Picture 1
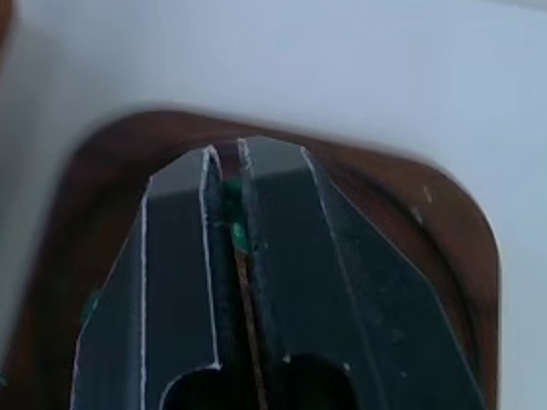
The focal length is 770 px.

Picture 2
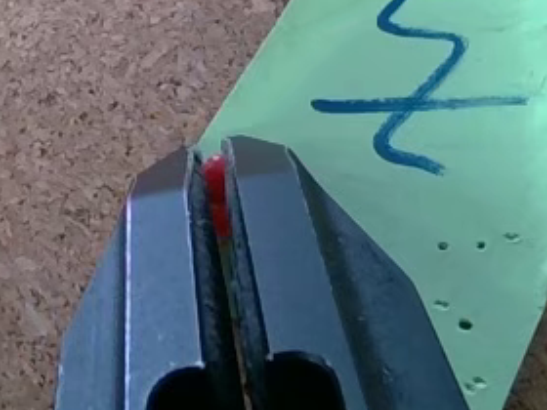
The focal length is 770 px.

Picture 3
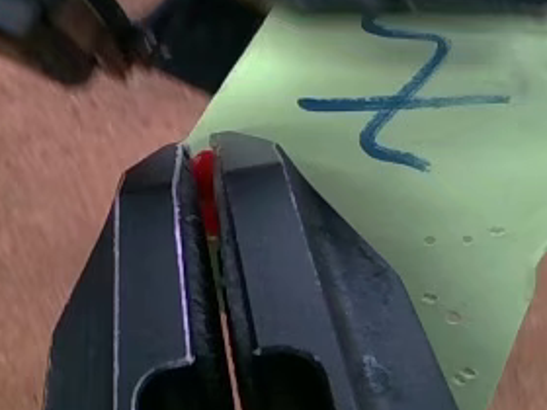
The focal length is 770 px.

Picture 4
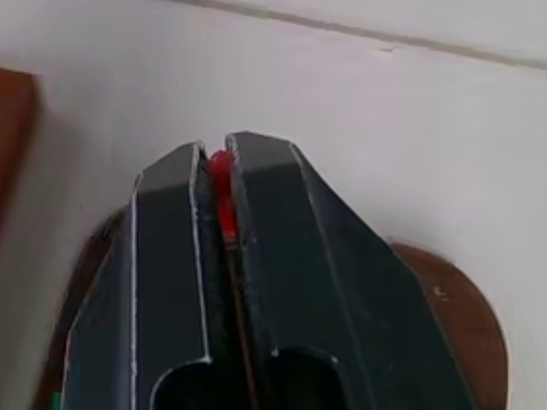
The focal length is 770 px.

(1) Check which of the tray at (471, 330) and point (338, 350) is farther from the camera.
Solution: The tray at (471, 330)
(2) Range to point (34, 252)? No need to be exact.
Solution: 15 centimeters
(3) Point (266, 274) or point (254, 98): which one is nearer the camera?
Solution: Point (266, 274)
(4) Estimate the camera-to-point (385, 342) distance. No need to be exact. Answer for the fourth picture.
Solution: 7 centimeters
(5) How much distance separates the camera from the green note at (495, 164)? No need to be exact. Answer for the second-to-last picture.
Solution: 11 centimeters
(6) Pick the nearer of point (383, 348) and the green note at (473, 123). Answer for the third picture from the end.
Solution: Point (383, 348)
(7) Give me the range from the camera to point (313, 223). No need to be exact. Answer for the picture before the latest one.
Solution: 8 centimeters
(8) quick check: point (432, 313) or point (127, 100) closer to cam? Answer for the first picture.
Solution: Point (432, 313)
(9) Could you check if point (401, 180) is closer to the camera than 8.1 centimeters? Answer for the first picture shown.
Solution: No
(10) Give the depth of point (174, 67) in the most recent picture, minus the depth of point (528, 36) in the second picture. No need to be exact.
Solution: 7 centimeters
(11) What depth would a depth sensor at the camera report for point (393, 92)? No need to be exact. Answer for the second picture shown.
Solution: 11 centimeters
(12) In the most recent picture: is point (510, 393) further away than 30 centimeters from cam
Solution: No
